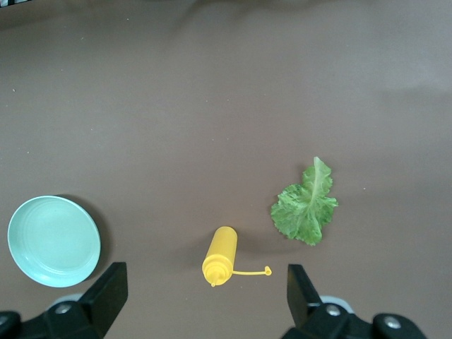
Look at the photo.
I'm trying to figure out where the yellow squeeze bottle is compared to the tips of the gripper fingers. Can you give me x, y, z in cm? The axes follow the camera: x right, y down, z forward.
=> (-0.2, 7.7, 24.6)
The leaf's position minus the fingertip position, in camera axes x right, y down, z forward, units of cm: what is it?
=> (15.5, 1.5, 35.5)
